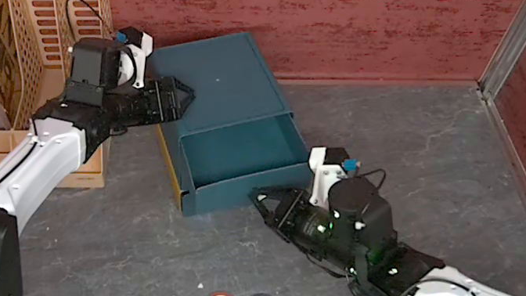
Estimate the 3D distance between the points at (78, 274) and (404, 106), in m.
0.747
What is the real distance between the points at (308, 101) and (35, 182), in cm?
75.7
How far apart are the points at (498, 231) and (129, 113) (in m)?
0.700
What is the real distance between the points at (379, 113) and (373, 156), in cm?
10.8
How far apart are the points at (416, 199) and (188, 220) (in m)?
0.425
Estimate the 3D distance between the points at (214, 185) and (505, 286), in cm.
53.9
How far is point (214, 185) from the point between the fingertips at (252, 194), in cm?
6.7
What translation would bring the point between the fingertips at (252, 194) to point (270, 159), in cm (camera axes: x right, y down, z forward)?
3.7, -4.9, 8.1
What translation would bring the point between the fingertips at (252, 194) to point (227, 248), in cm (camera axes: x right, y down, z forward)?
-2.8, 11.0, 15.2
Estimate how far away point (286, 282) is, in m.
0.948
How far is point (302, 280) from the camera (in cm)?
95.0
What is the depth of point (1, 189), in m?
0.553
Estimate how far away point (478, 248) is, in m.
0.990
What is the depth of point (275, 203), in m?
0.805
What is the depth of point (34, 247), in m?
0.981
